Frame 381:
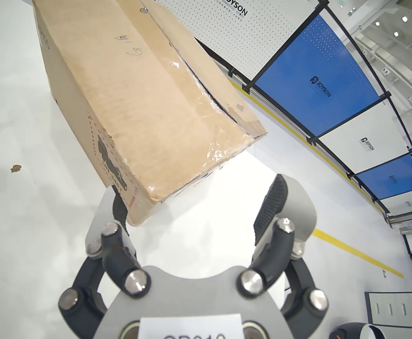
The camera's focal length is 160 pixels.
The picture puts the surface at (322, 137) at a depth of 2.60 meters.
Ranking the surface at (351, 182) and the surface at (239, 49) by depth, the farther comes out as the surface at (351, 182).
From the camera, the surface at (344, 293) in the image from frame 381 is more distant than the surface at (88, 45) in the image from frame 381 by 1.33 meters.
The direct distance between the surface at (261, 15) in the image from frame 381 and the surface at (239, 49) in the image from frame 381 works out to 0.40 meters.
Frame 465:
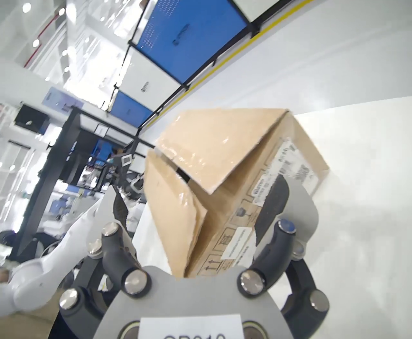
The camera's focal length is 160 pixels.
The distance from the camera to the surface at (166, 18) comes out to 1.85 meters.
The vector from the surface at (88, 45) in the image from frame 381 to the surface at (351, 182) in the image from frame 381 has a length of 4.19 meters.
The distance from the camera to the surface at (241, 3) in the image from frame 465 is 1.56 meters.
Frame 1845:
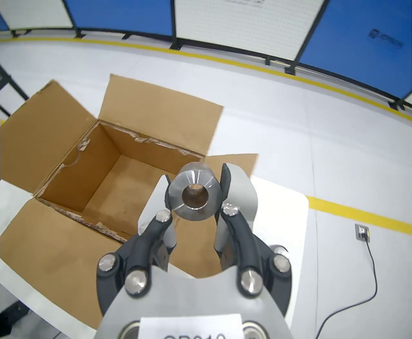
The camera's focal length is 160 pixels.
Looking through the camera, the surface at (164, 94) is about 0.36 meters away.
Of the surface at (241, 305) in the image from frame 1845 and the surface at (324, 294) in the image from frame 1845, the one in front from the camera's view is the surface at (241, 305) in the image from frame 1845.
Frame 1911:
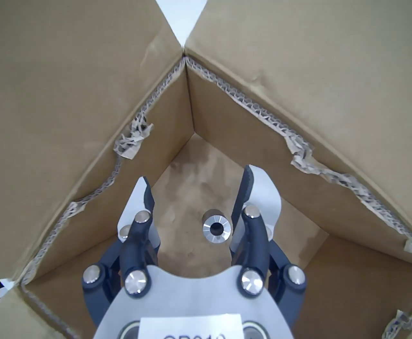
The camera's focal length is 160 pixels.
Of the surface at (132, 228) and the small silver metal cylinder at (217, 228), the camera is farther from the small silver metal cylinder at (217, 228).
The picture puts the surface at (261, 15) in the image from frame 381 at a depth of 1.55 meters.
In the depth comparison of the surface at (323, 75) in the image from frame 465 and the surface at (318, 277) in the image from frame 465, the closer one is the surface at (318, 277) in the image from frame 465.
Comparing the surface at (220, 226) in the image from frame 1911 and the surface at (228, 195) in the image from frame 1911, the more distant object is the surface at (228, 195) in the image from frame 1911.
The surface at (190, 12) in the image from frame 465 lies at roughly 1.75 meters from the camera.
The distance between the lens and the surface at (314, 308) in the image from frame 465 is 0.06 meters.
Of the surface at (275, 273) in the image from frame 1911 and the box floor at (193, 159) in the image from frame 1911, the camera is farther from the box floor at (193, 159) in the image from frame 1911.
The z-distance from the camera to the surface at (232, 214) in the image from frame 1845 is 0.09 meters.
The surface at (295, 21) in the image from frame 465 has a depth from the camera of 1.35 meters.
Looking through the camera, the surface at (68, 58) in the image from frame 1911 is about 0.08 meters away.
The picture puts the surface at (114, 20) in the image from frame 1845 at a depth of 1.85 meters.
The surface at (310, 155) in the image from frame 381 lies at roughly 2.41 meters from the camera.
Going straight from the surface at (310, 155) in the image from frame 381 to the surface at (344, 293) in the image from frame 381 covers 1.78 meters.
